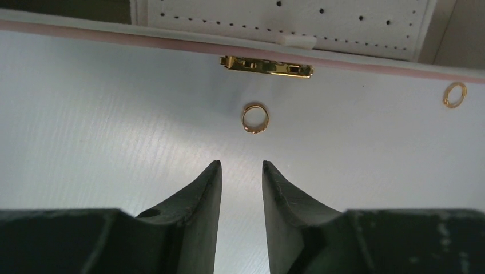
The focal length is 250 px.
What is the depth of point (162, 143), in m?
0.174
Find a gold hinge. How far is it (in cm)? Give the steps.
Location: (241, 64)
Edges: (220, 61), (313, 72)
Size in pixels = √((313 - 220)² + (72 - 61)²) = 94 px
Real size ≈ 3.6 cm
Depth = focal length · real size / size in pixels = 250 · 3.6 / 94 = 9.6 cm
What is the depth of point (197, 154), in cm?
18.2
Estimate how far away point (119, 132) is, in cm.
16.6
